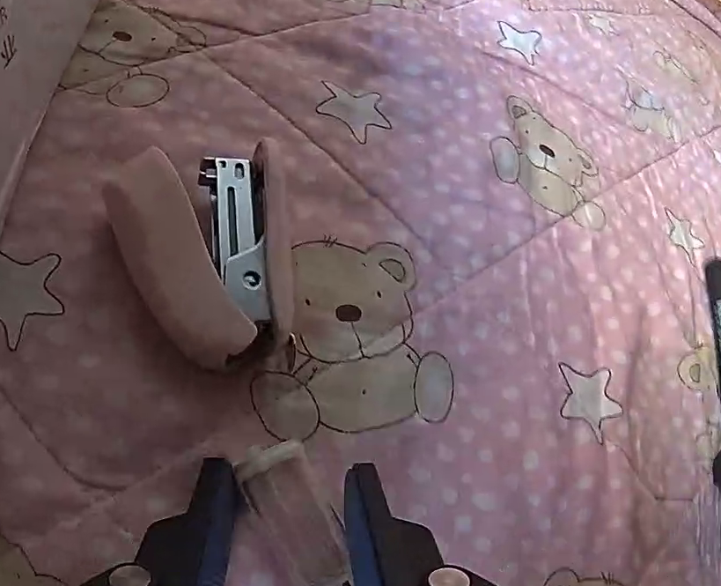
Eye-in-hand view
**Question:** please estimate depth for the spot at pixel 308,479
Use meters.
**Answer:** 0.121m.

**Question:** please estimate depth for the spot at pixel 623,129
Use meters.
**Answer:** 0.261m.

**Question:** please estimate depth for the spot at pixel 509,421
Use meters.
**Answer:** 0.156m.

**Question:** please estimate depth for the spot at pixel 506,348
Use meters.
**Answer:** 0.167m.

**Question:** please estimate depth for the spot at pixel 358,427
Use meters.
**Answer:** 0.138m.

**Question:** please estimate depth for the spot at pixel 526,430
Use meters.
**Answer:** 0.157m.

